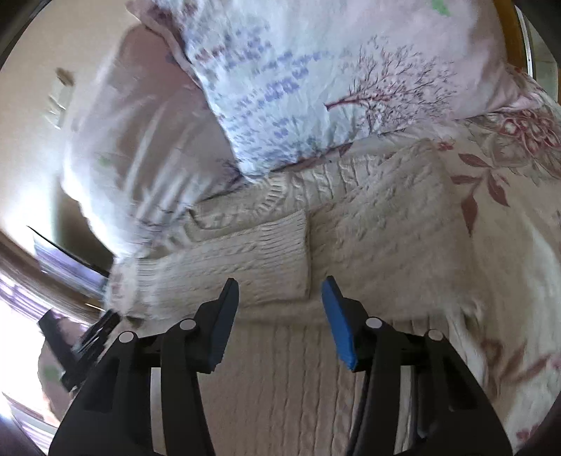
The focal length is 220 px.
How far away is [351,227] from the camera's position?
178mm

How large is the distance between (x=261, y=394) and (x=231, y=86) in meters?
0.311

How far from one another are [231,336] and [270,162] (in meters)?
0.204

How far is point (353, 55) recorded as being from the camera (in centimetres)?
14.2

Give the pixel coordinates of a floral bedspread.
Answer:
(491, 218)

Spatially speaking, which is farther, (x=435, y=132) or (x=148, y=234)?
(x=148, y=234)

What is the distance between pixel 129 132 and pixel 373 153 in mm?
336

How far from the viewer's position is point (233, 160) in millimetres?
305

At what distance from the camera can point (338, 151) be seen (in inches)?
9.29

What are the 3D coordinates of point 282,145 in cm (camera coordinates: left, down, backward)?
(-0.2, -9.3, -23.5)

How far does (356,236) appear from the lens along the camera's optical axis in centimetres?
17.2

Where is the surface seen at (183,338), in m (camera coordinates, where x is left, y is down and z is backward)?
(0.034, 0.040, -0.064)

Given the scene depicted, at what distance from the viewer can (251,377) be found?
156 millimetres

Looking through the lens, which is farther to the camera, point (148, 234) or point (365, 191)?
point (148, 234)

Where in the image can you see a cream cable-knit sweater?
(267, 253)

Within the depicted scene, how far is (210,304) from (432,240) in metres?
0.141

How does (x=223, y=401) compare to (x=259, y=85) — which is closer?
(x=223, y=401)

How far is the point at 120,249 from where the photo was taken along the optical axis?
43.6cm

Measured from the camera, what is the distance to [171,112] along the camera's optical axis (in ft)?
0.812
